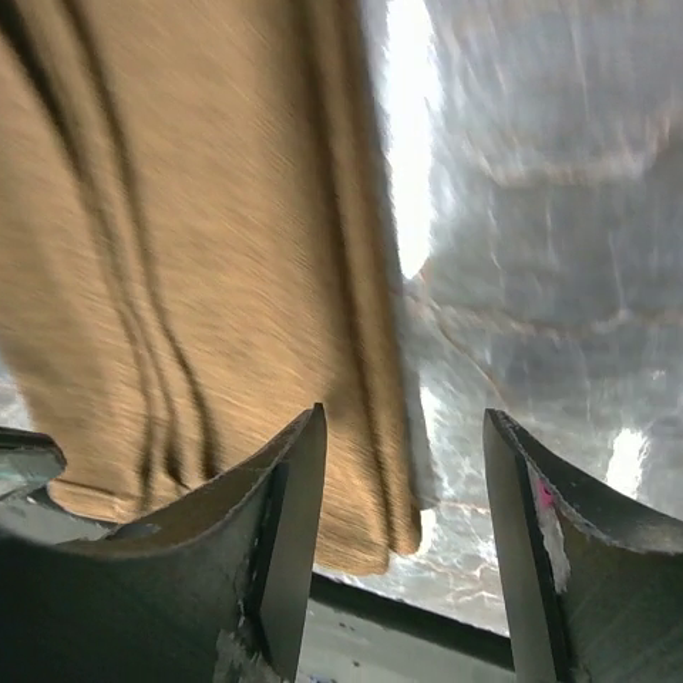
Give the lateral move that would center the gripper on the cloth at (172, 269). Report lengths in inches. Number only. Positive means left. 2.7
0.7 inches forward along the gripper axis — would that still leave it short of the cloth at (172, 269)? Yes.
